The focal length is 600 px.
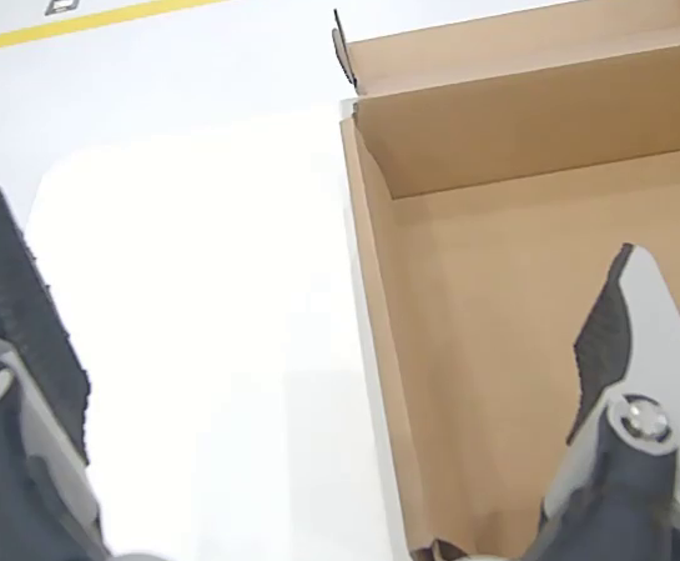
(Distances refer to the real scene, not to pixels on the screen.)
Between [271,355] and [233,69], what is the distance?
150.4cm

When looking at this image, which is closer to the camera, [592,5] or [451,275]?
[451,275]

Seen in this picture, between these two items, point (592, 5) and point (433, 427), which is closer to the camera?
point (433, 427)

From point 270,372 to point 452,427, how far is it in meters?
0.096

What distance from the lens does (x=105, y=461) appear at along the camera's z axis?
0.972 feet

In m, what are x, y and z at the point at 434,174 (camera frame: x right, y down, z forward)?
(0.056, -0.062, 0.351)

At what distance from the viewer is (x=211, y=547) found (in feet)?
0.879

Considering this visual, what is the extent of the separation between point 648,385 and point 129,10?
2.210 m

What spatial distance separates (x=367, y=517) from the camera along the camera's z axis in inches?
10.57

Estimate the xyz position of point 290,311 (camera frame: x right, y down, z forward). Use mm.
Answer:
(-28, 17, 336)

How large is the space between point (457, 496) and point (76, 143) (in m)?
1.603

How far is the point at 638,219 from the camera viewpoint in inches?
12.90

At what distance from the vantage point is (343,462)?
284 mm

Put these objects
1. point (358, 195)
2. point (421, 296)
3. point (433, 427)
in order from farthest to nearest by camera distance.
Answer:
point (421, 296)
point (358, 195)
point (433, 427)

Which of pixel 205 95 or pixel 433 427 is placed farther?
pixel 205 95

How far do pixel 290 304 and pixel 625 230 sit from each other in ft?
0.612

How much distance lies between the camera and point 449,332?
0.304 m

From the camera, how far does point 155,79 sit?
168.4 centimetres

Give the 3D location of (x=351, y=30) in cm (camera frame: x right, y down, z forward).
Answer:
(3.5, -72.1, 167.4)

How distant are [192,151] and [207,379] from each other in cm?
18.2

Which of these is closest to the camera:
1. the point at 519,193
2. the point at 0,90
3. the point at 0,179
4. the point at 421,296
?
the point at 421,296

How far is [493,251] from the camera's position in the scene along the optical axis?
1.079 feet

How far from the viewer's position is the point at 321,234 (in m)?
0.365
